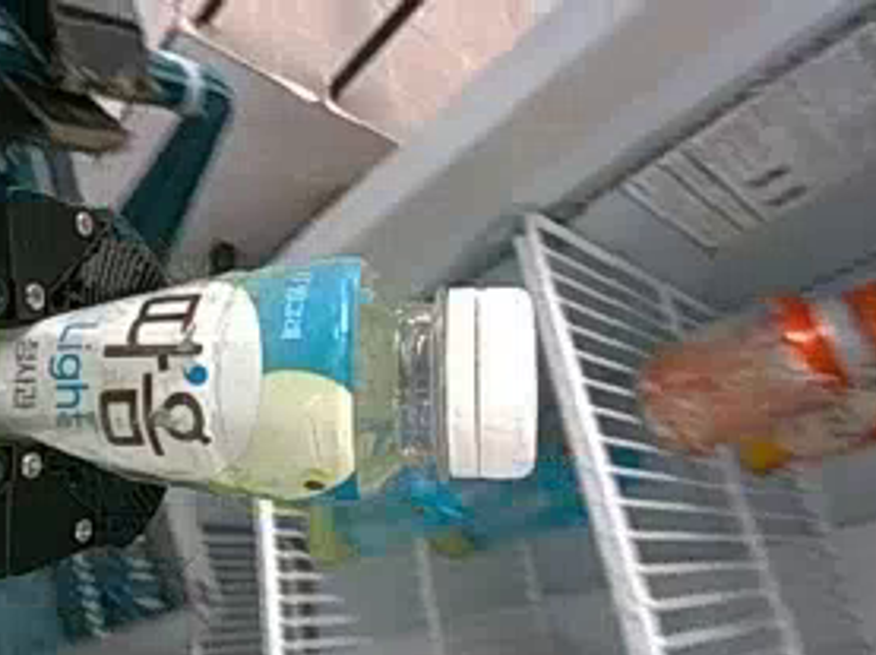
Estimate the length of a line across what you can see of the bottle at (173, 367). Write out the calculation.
Actual size ≈ 3.8 cm
Edge pixels: (173, 289), (173, 479)
Size in pixels = 479 - 289 = 190 px
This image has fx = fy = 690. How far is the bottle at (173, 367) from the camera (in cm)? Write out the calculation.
Distance = focal length × actual size / size in pixels = 690 × 3.8 / 190 = 13.8 cm
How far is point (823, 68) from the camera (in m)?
0.35
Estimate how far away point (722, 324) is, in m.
0.37
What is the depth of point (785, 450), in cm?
44.7
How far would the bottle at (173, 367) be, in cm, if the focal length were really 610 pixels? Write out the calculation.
Distance = focal length × actual size / size in pixels = 610 × 3.8 / 190 = 12.2 cm
